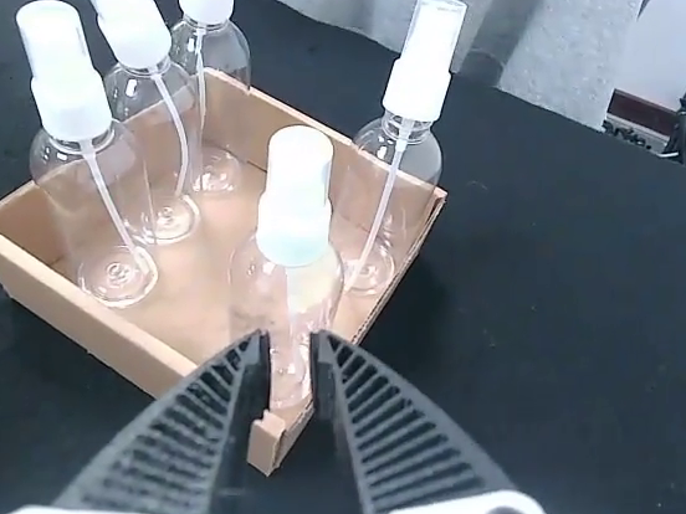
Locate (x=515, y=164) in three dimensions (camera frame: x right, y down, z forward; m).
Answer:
(0.108, -0.058, 0.358)

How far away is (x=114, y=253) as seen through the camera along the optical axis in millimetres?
255

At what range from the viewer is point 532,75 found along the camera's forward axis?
1.696ft

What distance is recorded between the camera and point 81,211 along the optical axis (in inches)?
8.62

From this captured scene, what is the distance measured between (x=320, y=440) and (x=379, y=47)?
0.929 feet

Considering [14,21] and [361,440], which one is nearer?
[361,440]

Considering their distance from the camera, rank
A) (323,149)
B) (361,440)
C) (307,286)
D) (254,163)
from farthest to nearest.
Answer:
1. (254,163)
2. (307,286)
3. (323,149)
4. (361,440)

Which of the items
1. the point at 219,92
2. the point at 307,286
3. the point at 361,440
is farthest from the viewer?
the point at 219,92

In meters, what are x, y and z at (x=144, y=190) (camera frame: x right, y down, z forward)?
(-0.083, -0.028, 0.234)

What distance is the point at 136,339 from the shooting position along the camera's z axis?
20.2 centimetres

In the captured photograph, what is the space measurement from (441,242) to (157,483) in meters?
0.246

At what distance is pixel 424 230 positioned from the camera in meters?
0.274

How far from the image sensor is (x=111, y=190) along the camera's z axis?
21.6 centimetres

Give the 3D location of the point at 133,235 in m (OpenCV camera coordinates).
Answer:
(-0.094, -0.010, 0.252)

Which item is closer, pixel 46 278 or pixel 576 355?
pixel 46 278

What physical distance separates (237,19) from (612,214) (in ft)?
0.915

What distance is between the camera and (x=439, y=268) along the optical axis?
0.995 feet

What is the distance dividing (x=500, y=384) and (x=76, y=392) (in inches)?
7.51

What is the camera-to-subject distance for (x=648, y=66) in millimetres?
1321

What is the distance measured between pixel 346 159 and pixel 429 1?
98 mm

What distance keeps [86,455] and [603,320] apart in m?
0.256

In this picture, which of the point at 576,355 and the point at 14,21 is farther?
the point at 14,21

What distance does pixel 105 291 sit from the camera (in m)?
0.262
